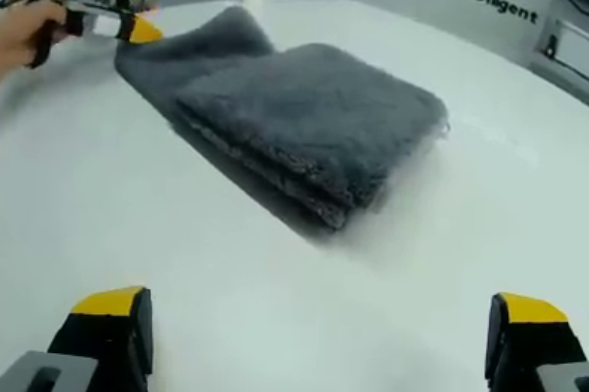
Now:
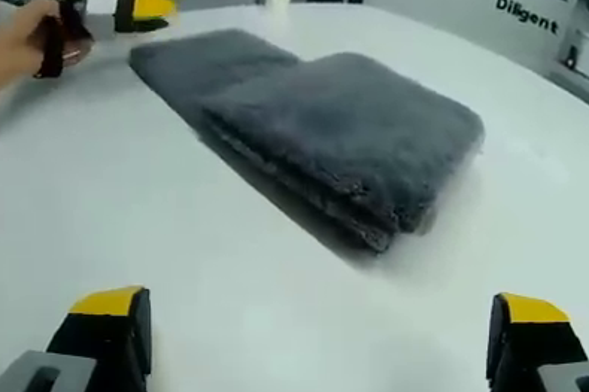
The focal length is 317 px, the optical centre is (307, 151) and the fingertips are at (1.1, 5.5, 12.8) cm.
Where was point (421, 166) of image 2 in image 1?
[377, 147]
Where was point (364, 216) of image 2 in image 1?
[320, 194]
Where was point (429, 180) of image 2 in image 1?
[382, 160]
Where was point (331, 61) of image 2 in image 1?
[299, 52]
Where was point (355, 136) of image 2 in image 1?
[315, 121]
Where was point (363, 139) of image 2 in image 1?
[322, 123]
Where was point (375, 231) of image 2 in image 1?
[330, 208]
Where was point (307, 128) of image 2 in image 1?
[270, 115]
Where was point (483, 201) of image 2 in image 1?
[449, 186]
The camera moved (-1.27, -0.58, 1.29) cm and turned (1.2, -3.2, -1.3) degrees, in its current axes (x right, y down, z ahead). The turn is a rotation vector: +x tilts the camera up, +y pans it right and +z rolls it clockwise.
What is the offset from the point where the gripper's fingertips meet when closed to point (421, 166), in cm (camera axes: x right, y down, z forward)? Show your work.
Match in image 1: (377, 147)
Lens distortion: too large to triangulate
Depth ≈ 17.3 cm
Right of the camera ≈ 6.5 cm
Down from the camera ≈ 0.8 cm
Offset = (right, down, depth) - fingertips = (6.5, 0.8, 17.3) - (1.1, 5.5, 12.8) = (5.4, -4.7, 4.5) cm
Would the fingertips close on that exact spot? no
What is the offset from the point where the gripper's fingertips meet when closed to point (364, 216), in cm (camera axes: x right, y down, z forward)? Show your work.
Match in image 1: (320, 194)
Lens distortion: small
Corrected for the turn = (320, 194) rotated by (-1.2, 3.2, 1.3) degrees = (337, 201)
Disparity in x = 337 - 364 = -27 px
Pixels from centre = 337 - 307 = 30 px
Depth = (focal length · move right - pixels from centre · move ahead) / disparity = (317 · (-1.27) - 30 · 1.29) / (-27) = (-402.59 - 38.7) / (-27) = -441.29 / (-27) = 16.3 cm
Right of the camera = (x - centre x) · depth / focal length = (364 - 307) · 16.3 / 317 = 2.9 cm
Down from the camera = (y - centre y) · depth / focal length = (216 - 151) · 16.3 / 317 = 3.3 cm
Offset = (right, down, depth) - fingertips = (2.9, 3.3, 16.3) - (1.1, 5.5, 12.8) = (1.8, -2.2, 3.5) cm
Would the fingertips close on that exact spot? no
